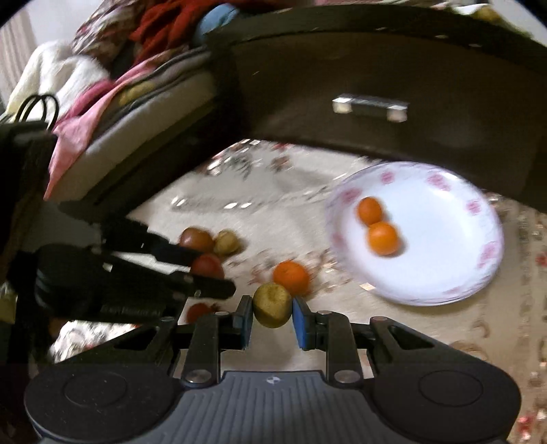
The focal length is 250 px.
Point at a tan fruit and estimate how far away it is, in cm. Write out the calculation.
Pixel: (272, 301)
Edge pixels: (272, 282), (272, 328)
Span in pixels = 328 − 282 = 46 px
True span ≈ 2.5 cm
Depth = focal length × true span ÷ span in pixels = 250 × 2.5 ÷ 46 = 13.6 cm
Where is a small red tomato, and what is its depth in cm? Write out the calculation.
Pixel: (208, 265)
Edge pixels: (192, 262), (222, 267)
Span in pixels = √((222 − 192)² + (267 − 262)²) = 30 px
True span ≈ 2.4 cm
Depth = focal length × true span ÷ span in pixels = 250 × 2.4 ÷ 30 = 20.0 cm
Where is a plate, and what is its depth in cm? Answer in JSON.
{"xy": [451, 253], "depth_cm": 20.1}
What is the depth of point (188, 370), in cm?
5.8
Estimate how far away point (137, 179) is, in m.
0.35
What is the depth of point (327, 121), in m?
0.33
